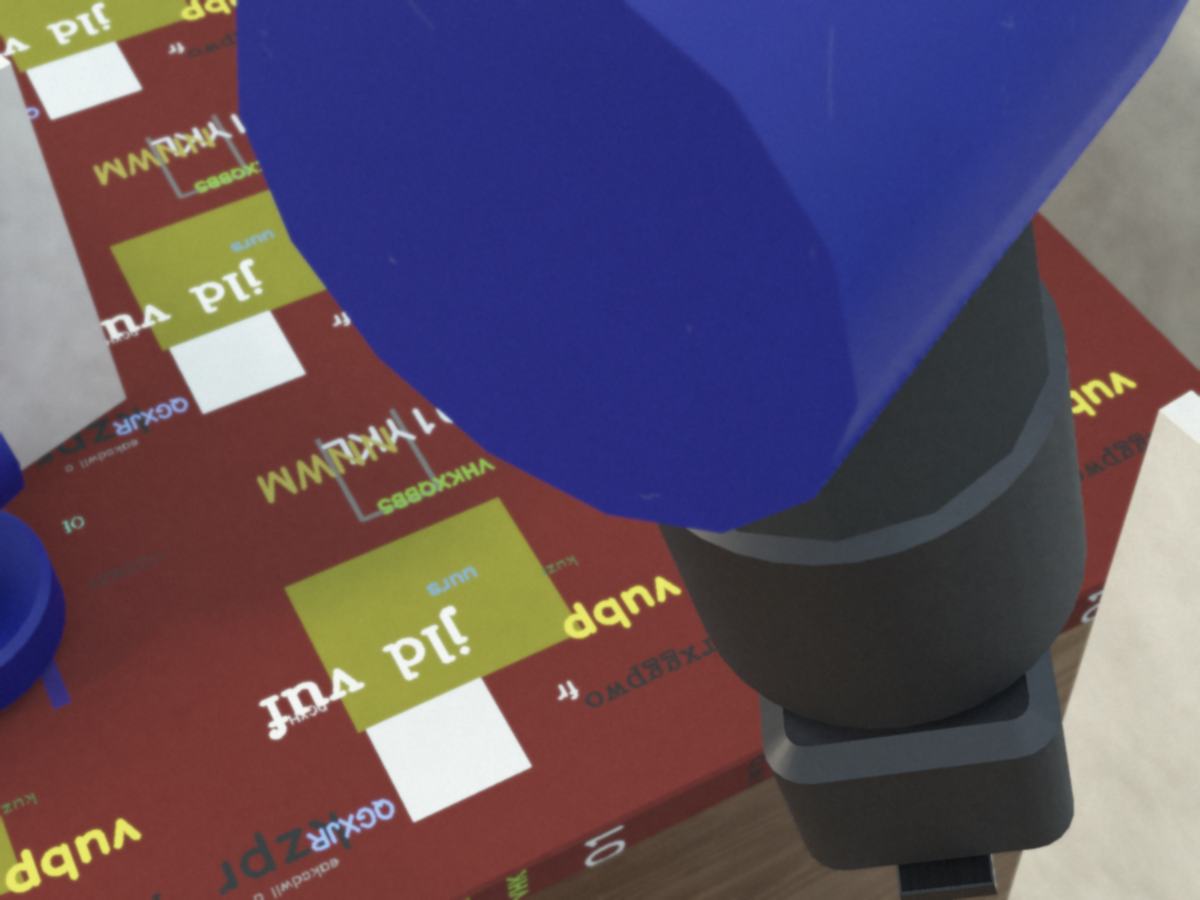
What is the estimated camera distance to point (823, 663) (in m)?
0.30

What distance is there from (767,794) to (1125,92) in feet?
4.54

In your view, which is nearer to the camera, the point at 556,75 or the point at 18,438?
the point at 556,75

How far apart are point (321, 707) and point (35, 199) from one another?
0.881 feet

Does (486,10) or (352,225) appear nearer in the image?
(486,10)

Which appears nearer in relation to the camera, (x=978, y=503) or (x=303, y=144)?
(x=303, y=144)

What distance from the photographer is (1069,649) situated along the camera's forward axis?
65.75 inches

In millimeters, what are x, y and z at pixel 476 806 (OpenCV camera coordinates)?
(-54, 156, 807)

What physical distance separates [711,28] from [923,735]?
0.565ft

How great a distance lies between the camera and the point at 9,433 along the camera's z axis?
917 millimetres

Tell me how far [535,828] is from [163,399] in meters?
0.32

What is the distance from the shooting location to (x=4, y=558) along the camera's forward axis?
0.86 meters

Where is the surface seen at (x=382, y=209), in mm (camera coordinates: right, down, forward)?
(-26, -29, 223)

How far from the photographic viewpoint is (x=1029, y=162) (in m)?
0.21

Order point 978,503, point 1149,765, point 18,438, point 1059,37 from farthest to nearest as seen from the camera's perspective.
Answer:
point 18,438
point 1149,765
point 978,503
point 1059,37

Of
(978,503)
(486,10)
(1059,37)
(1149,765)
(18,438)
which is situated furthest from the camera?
(18,438)

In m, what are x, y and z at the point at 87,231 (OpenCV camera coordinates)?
(-0.292, -0.125, 1.050)

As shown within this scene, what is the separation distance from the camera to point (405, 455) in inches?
36.87

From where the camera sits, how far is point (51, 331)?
901 millimetres

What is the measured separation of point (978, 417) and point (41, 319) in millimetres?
713

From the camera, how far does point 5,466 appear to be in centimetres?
79.0

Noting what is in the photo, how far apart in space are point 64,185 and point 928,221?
37.62 inches

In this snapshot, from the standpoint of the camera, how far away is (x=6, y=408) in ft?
2.98
